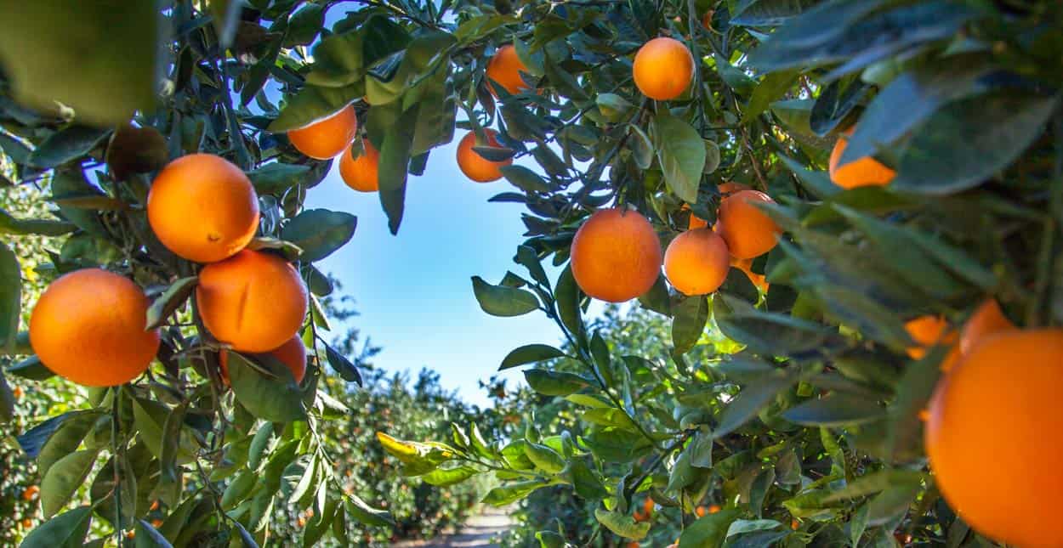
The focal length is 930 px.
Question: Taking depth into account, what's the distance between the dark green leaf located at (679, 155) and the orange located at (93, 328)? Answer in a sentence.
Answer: The distance of the dark green leaf located at (679, 155) from the orange located at (93, 328) is about 43.2 centimeters.

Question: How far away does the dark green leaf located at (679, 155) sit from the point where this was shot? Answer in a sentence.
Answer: The distance from the camera to the dark green leaf located at (679, 155) comes out to 71.6 centimeters.

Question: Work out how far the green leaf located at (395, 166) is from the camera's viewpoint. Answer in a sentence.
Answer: The scene depth at the green leaf located at (395, 166) is 69.3 centimeters.

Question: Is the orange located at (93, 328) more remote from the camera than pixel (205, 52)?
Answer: Nope

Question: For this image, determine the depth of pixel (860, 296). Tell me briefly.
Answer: The z-distance from the camera to pixel (860, 296) is 38.8 centimeters.

